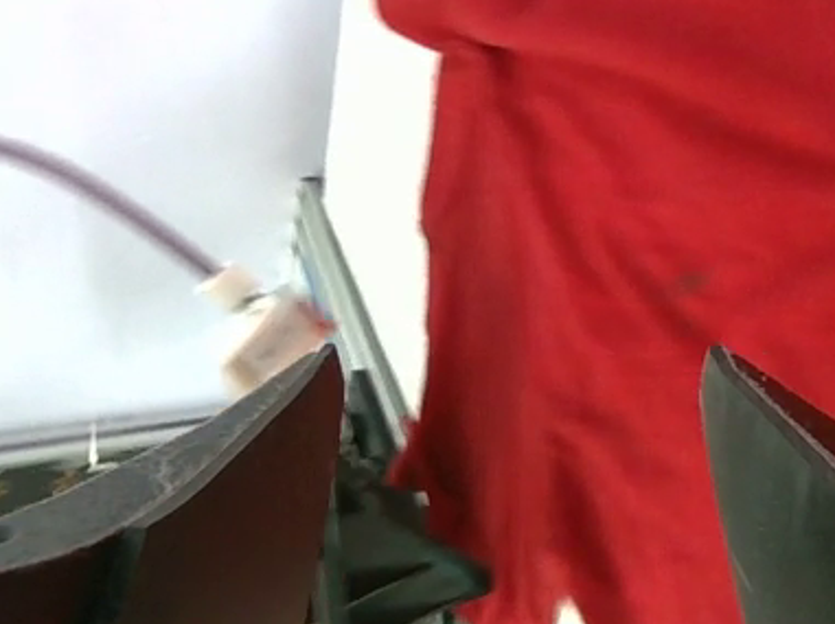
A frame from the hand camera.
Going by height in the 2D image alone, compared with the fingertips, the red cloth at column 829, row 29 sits higher.
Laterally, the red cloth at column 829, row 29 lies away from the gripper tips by 8 cm to the right.
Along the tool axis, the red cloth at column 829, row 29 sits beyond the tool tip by 10 cm.
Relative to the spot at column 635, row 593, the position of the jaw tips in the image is higher.
